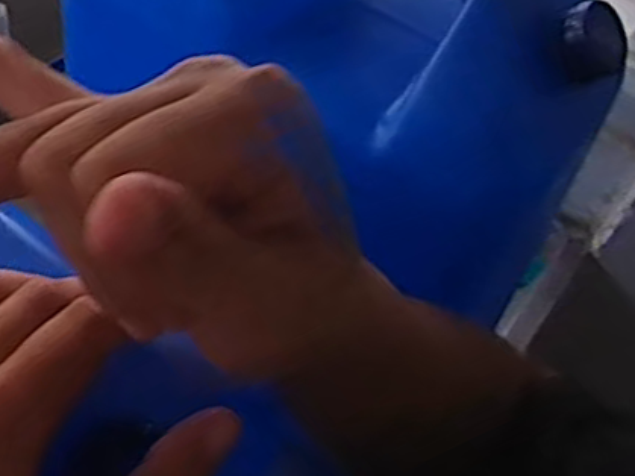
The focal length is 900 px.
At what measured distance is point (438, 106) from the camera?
17.87 inches

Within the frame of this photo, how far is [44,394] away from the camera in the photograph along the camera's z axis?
0.244 m

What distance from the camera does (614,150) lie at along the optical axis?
810 mm

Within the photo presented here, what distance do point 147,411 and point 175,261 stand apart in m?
0.125

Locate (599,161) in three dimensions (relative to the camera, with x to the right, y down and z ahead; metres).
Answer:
(0.249, -0.070, 0.825)

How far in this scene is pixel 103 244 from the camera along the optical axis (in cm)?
16.1

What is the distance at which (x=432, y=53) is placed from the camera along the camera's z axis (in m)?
0.458

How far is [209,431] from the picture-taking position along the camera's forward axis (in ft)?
0.863

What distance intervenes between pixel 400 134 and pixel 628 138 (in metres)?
0.403

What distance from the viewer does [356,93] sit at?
0.479 meters

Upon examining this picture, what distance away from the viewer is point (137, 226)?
16.3 centimetres

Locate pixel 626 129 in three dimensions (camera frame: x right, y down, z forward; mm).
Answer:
(262, -94, 791)

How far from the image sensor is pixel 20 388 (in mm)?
241

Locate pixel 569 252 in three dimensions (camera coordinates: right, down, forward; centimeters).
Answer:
(23.1, 1.1, 86.4)

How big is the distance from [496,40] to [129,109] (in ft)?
0.922
